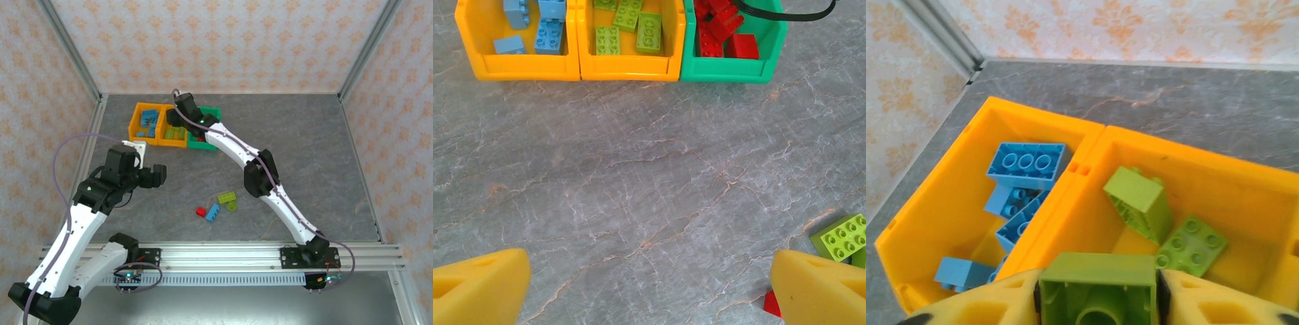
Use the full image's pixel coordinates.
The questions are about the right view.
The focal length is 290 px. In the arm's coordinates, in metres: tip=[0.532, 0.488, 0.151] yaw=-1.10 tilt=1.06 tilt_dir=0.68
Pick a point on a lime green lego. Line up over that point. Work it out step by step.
Lime green lego: at (1099, 295)
Where the gripper would land: (1104, 282)
Gap right in the picture ~ 0.003 m
Gap up in the picture ~ -0.006 m
Picture right, in the arm's axes = (cos(yaw), sin(yaw)) = (cos(-1.10), sin(-1.10)) = (0.454, -0.891)
Picture up, in the arm's axes = (-sin(yaw), cos(yaw)) = (0.891, 0.454)
Move = gap right * picture right + gap up * picture up = 0.003 * (0.454, -0.891) + (-0.006) * (0.891, 0.454) = (-0.004, -0.005) m
New position = tip + move = (0.532, 0.488) + (-0.004, -0.005) = (0.528, 0.483) m
Distance to move = sqrt((-0.004)**2 + (-0.005)**2) = 0.006 m
Lined up before moving (within 0.02 m)? 0.006 < 0.02, so yes
